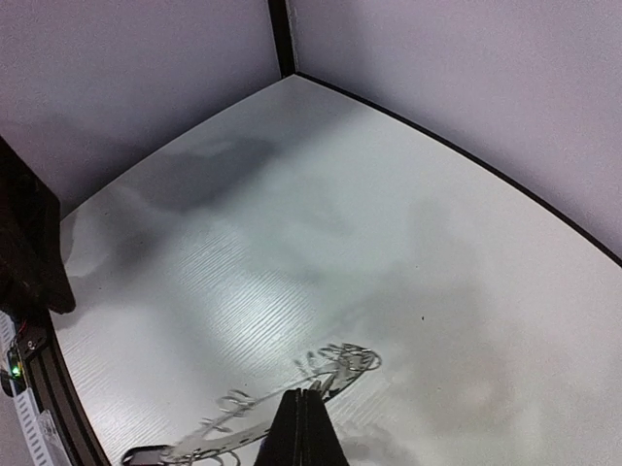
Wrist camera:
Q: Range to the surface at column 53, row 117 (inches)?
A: 18.5 in
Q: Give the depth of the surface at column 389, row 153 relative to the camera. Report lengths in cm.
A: 54.3 cm
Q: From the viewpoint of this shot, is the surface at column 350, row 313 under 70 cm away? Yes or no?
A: Yes
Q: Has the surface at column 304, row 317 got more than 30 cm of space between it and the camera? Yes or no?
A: Yes
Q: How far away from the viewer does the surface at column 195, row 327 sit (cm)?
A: 39.5 cm
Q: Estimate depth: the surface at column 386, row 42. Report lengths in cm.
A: 53.3 cm
